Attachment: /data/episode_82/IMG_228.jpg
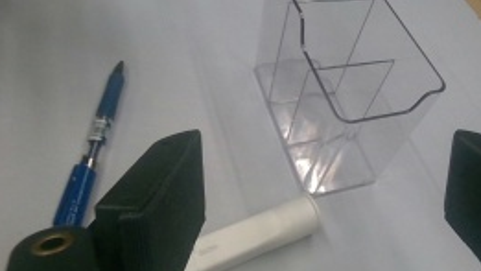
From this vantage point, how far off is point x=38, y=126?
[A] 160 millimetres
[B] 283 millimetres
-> B
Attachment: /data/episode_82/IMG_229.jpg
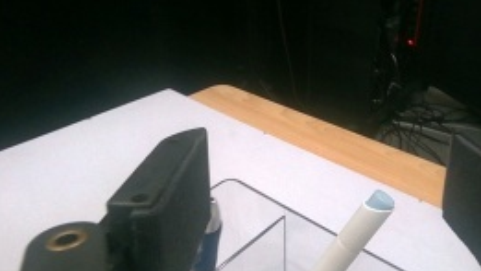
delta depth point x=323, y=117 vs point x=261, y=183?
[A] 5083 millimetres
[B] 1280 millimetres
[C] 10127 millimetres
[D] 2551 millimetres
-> B
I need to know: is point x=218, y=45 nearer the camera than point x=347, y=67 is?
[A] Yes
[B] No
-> A
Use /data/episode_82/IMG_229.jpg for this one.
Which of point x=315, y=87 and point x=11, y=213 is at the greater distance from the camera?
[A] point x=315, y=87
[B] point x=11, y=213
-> A
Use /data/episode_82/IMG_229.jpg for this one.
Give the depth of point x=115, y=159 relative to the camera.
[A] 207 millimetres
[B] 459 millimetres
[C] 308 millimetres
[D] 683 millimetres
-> B
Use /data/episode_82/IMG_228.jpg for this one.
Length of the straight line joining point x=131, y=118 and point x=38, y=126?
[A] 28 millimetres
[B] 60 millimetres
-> B
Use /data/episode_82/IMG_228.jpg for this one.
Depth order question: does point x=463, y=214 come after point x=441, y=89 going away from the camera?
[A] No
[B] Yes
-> A
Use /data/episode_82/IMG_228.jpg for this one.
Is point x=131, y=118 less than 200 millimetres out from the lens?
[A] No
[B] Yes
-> A
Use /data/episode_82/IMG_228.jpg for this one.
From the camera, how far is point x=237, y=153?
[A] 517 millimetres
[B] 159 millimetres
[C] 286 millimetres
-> C
